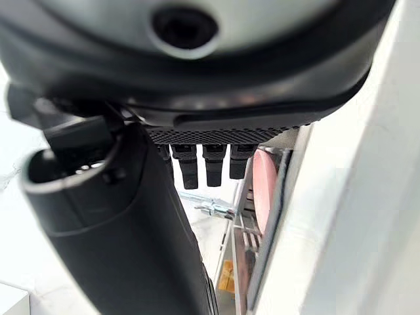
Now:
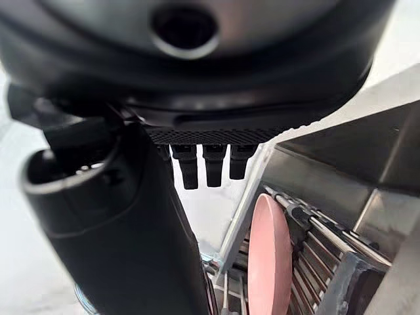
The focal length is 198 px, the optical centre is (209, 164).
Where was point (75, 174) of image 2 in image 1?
on the gripper
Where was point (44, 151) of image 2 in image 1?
on the gripper
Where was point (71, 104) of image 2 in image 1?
on the gripper
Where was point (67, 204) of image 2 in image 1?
on the gripper
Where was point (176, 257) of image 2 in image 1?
on the gripper
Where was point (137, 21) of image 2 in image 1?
on the gripper
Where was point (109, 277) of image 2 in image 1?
on the gripper
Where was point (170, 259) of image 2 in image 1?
on the gripper
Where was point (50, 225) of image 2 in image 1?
on the gripper
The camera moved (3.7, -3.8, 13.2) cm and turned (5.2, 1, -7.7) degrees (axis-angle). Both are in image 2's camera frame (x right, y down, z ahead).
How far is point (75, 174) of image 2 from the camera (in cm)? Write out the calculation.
Match in image 1: it moves with the camera, so can't triangulate
Estimated depth ≈ 5.1 cm
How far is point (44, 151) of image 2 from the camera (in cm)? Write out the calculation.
Match in image 1: it moves with the camera, so can't triangulate
Estimated depth ≈ 5.4 cm
